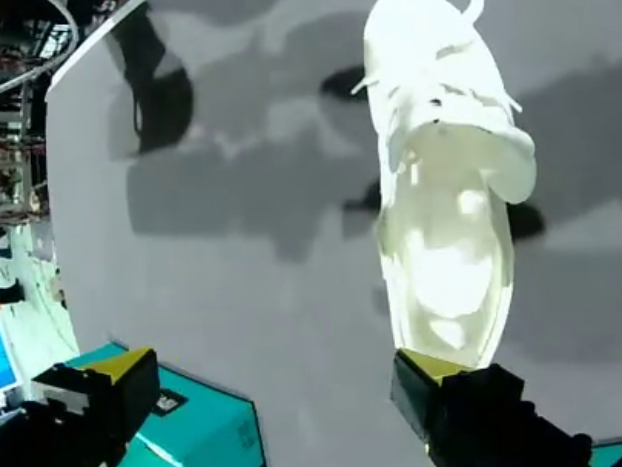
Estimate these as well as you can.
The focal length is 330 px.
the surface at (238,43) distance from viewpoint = 0.313 m
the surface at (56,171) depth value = 0.586 m
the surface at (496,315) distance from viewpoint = 0.167 m
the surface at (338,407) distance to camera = 0.328 m
